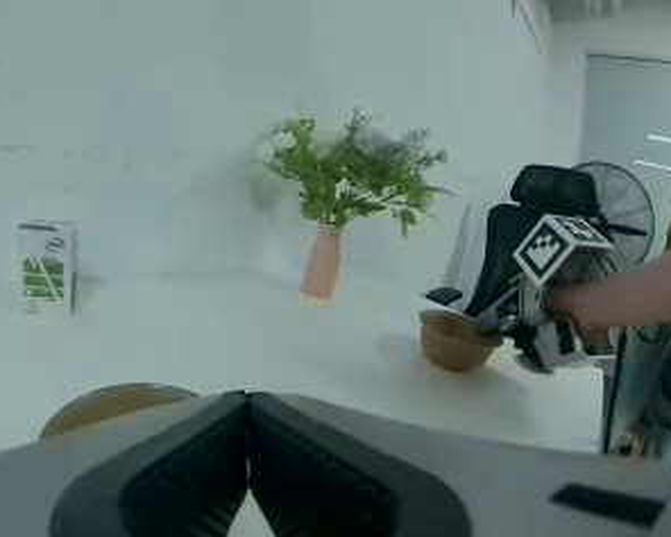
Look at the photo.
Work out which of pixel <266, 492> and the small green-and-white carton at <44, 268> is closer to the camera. That would be pixel <266, 492>.
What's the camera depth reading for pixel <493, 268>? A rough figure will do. Somewhere near 153cm.
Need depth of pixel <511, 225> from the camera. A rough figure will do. 149cm, roughly.
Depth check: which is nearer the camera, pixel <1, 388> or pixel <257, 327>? Pixel <1, 388> is nearer the lens.
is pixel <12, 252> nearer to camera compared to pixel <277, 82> yes
